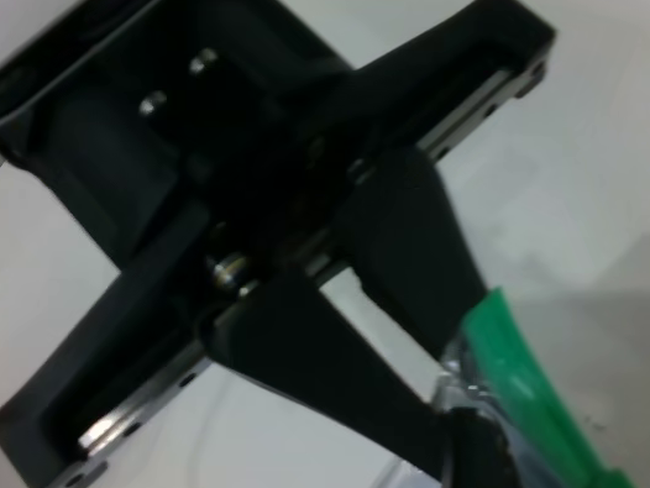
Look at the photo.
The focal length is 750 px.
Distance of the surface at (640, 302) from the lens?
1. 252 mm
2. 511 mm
1

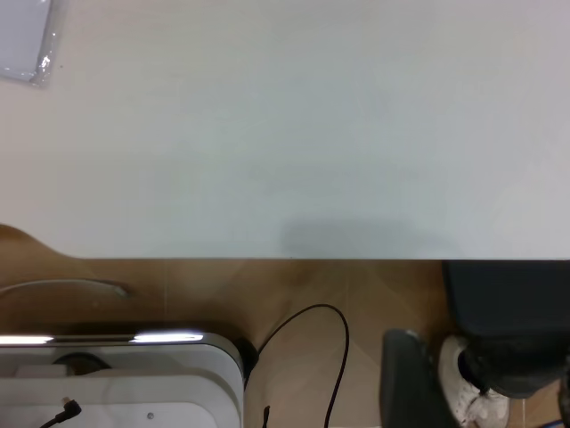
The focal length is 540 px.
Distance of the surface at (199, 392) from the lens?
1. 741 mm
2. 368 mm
1

